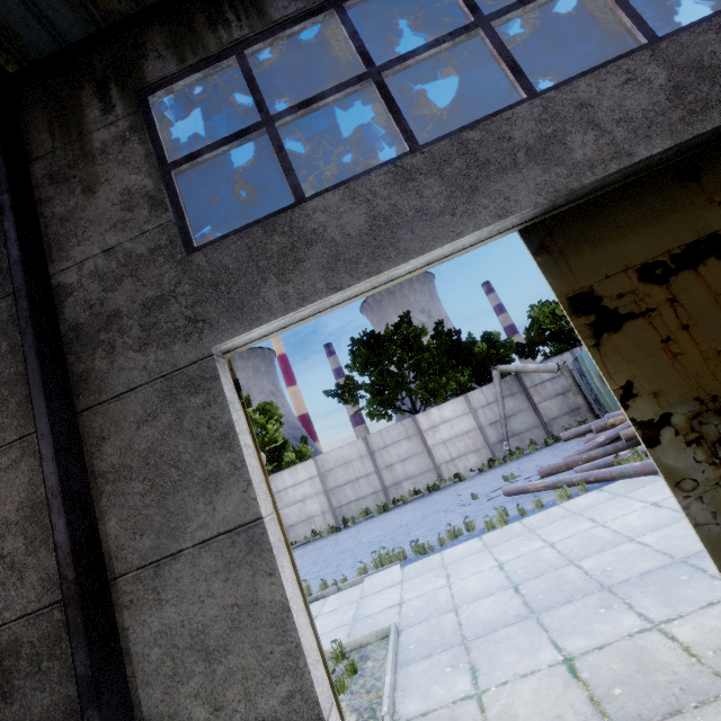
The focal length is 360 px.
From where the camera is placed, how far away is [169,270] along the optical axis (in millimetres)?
3176

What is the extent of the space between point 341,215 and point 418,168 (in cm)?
76

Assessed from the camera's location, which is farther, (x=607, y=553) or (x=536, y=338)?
(x=536, y=338)

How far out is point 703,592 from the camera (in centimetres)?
399

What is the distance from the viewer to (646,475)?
26.4ft

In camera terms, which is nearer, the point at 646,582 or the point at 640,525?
the point at 646,582

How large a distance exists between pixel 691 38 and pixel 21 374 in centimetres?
632

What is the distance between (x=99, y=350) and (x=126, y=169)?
180cm

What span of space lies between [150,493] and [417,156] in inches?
138

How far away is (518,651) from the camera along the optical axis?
4258 mm

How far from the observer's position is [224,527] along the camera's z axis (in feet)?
8.68

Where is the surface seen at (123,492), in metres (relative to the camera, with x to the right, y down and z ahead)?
(-1.85, 1.03, 2.81)

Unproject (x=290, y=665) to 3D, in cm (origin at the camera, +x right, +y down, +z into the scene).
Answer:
(-47, 203, 240)

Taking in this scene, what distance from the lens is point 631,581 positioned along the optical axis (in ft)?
15.3

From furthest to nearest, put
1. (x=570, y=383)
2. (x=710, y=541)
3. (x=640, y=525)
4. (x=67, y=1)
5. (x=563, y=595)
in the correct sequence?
1. (x=570, y=383)
2. (x=640, y=525)
3. (x=563, y=595)
4. (x=67, y=1)
5. (x=710, y=541)

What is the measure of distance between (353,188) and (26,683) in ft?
14.8

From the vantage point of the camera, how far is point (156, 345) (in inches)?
120

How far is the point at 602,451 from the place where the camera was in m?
10.7

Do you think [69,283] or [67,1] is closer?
[69,283]

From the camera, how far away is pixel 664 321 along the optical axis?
8.98 ft

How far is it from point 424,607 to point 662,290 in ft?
20.0

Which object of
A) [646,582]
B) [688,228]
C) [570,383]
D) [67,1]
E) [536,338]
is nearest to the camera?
[688,228]

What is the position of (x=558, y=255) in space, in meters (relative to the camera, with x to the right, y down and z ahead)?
(1.62, -0.86, 2.96)
